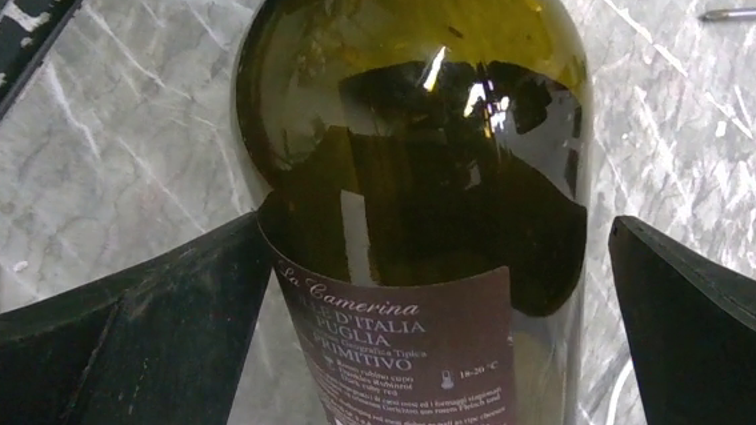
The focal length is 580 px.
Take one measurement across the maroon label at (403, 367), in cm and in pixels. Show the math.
True span ~ 4.4 cm
Opposite edges: (310, 367), (511, 367)
Span in the image = 511 - 310 = 201 px
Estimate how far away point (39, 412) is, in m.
0.07
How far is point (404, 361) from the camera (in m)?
0.11
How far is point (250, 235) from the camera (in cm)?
13.5
